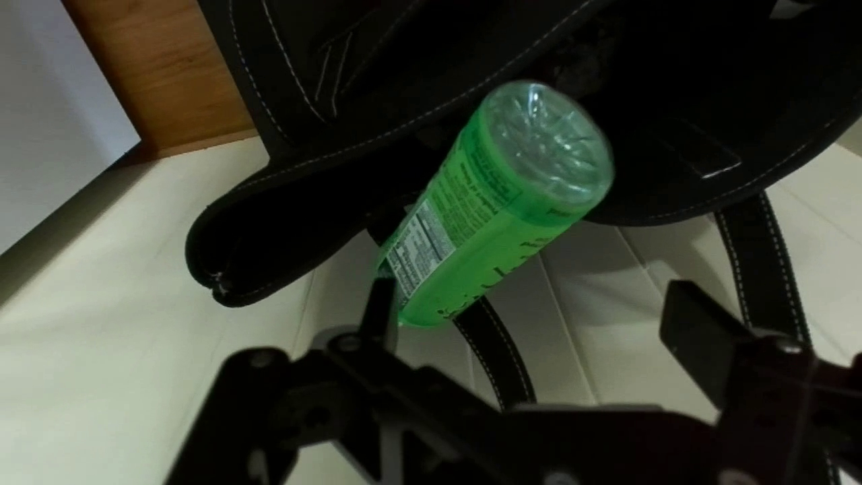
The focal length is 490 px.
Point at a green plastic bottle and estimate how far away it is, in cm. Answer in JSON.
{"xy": [522, 179], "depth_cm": 19.5}
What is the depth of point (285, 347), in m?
0.471
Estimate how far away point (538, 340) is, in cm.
41.4
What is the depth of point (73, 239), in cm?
80.1
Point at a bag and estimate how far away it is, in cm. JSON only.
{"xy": [716, 88], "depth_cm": 37.8}
